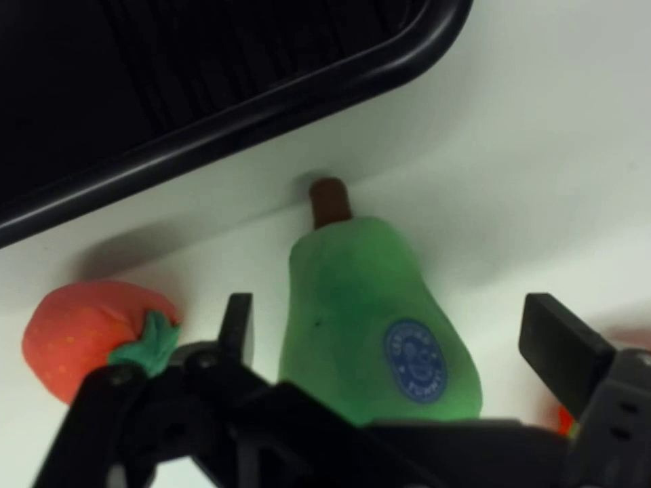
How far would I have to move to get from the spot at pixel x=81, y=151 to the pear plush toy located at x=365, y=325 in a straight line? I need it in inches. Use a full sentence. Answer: As the crow flies, the spot at pixel x=81, y=151 to the pear plush toy located at x=365, y=325 is 5.2in.
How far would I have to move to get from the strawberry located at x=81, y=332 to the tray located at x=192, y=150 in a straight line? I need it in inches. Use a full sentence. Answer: As the crow flies, the strawberry located at x=81, y=332 to the tray located at x=192, y=150 is 2.8in.
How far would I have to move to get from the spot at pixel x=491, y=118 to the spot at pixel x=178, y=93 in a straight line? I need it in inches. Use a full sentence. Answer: As the crow flies, the spot at pixel x=491, y=118 to the spot at pixel x=178, y=93 is 4.5in.
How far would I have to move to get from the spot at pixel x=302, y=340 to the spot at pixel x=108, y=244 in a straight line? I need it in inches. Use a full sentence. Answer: As the crow flies, the spot at pixel x=302, y=340 to the spot at pixel x=108, y=244 is 3.9in.
